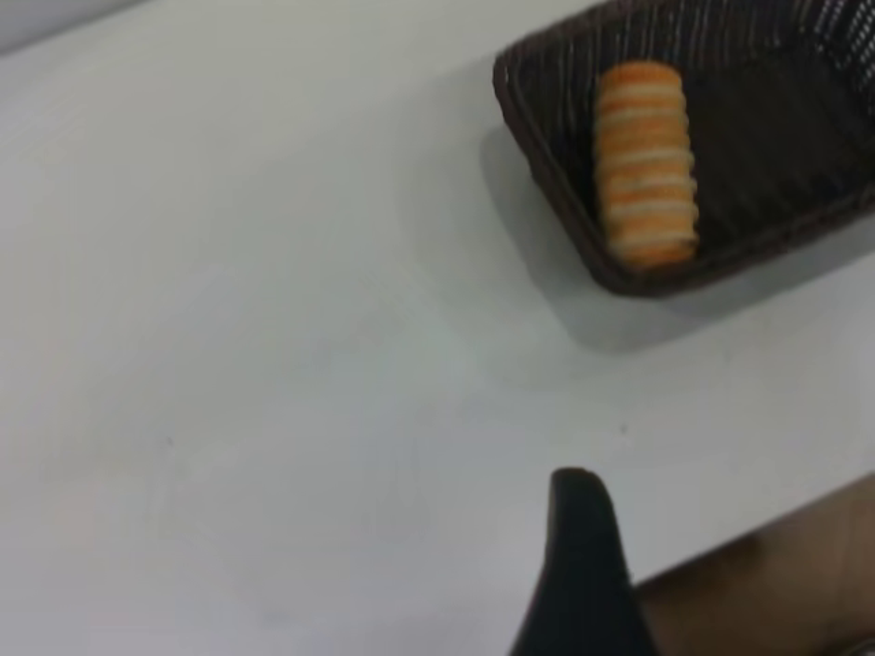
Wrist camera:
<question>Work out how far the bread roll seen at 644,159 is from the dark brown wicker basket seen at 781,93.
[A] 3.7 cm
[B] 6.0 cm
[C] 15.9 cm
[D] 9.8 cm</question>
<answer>C</answer>
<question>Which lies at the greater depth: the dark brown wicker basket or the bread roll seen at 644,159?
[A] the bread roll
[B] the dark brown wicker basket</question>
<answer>B</answer>
